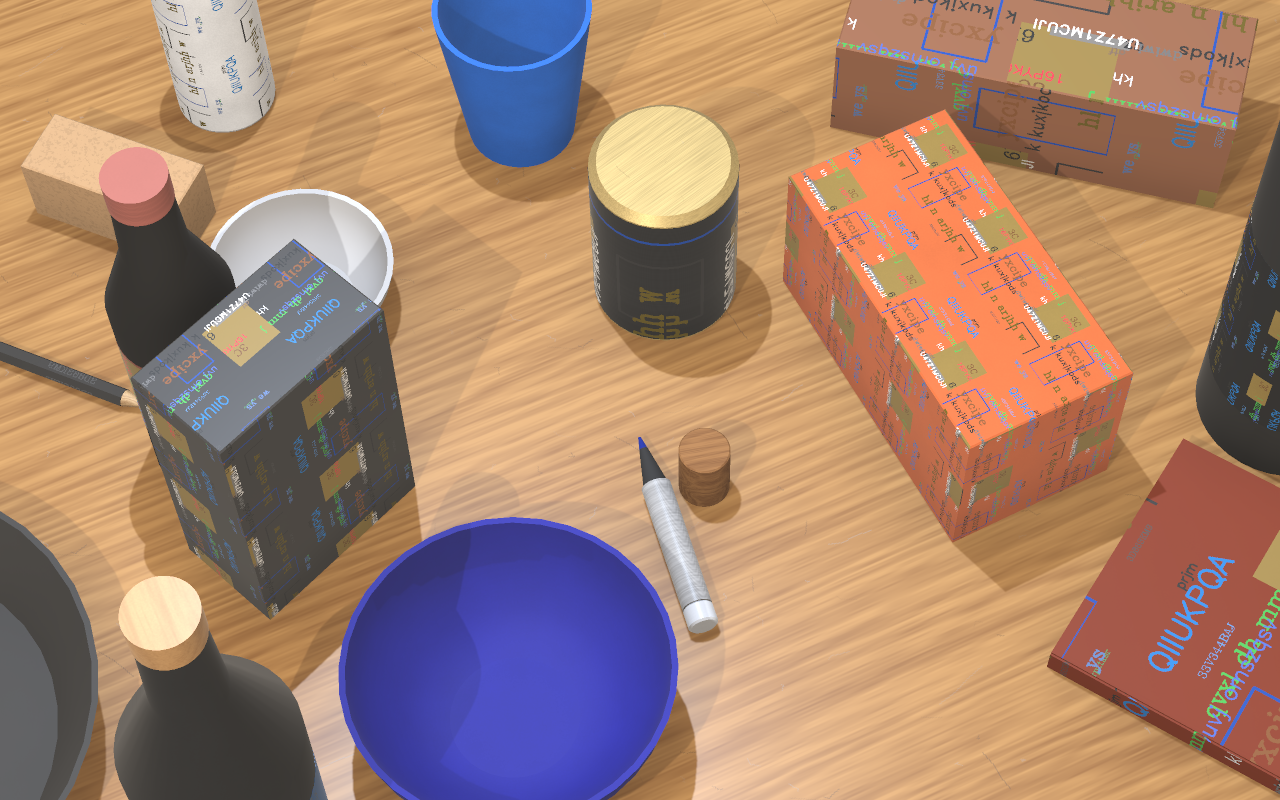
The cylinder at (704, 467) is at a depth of 1.3 m.
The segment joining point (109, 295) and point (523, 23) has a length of 0.3 m.
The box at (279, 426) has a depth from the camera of 1.2 m.
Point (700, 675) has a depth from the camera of 1.3 m.
